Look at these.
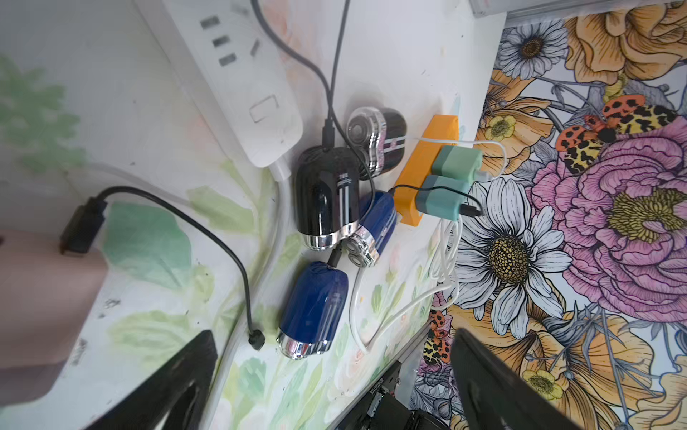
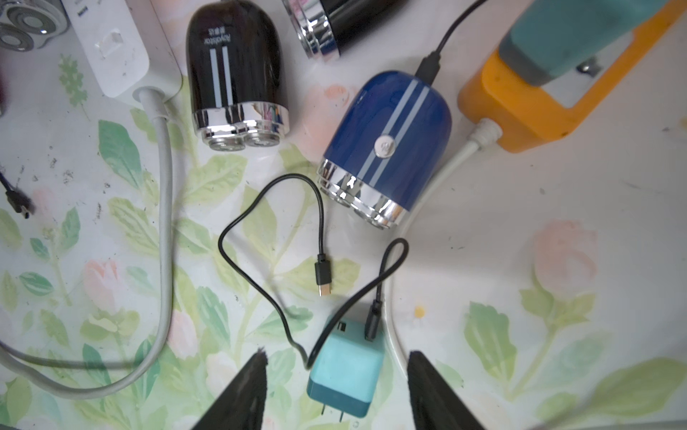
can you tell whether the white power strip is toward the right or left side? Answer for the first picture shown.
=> Left
